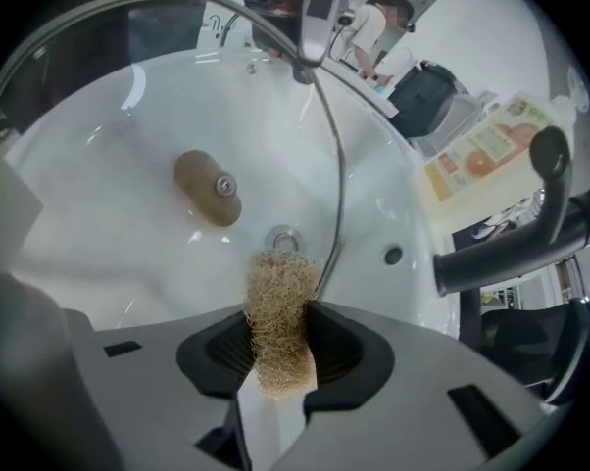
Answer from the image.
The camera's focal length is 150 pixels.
what is distance of the point at (315, 156) to the camera
Report lengths in m.
0.258 metres
Do you see a white sink anywhere? Yes or no?
yes
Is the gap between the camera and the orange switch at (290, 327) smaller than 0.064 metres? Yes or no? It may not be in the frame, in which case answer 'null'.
null
